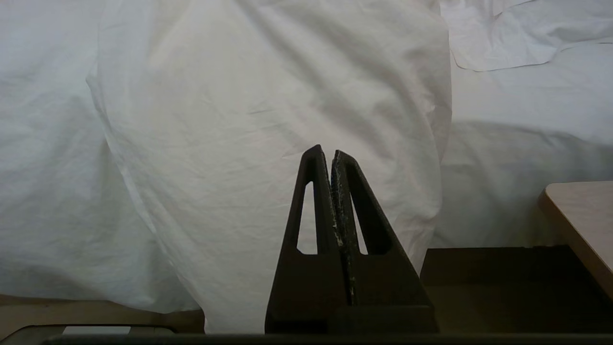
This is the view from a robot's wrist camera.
Input: If I drew a straight line from point column 117, row 180 to point column 191, row 287, how long would it be? [m] Reply in plain English.
Output: Roughly 0.140 metres in a straight line.
Input: Compare the depth of point column 215, row 132 and point column 536, row 25. Which is farther? Reply in plain English.
Output: Point column 536, row 25 is further.
Input: does point column 75, row 293 sit closer to the lens than point column 117, row 180 does
Return a boolean.
Output: false
Input: Estimate the distance from the camera to point column 45, row 217. [m] Reply in plain English.
Output: Roughly 0.322 metres.
